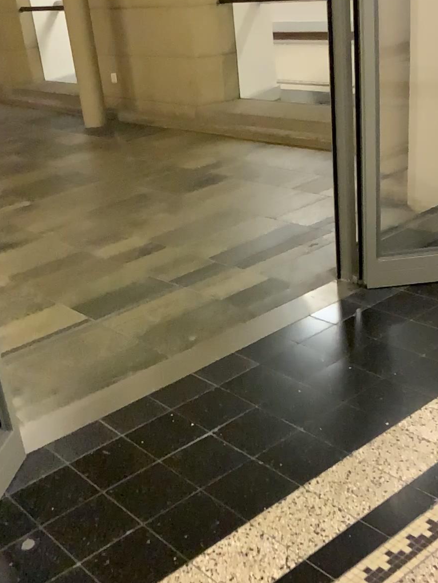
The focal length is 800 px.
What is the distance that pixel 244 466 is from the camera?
7.59 feet

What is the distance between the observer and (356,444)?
92.1 inches

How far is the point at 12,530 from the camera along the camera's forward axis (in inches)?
83.6

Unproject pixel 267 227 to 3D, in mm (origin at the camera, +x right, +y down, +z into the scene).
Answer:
(252, -336, 4236)

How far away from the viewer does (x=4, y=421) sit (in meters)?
2.41

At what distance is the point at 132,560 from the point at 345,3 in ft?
6.95

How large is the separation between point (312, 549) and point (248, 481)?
0.34m

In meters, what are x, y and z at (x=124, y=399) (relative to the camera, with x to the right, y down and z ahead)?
(-0.32, 0.37, 2.71)

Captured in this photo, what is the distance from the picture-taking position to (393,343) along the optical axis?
2868mm

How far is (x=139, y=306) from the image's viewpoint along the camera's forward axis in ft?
11.3

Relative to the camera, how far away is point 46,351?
3114 millimetres

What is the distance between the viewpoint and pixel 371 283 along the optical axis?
10.9 feet

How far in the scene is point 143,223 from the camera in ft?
14.8

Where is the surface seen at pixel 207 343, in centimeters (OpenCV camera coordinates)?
(-5, 20, 304)
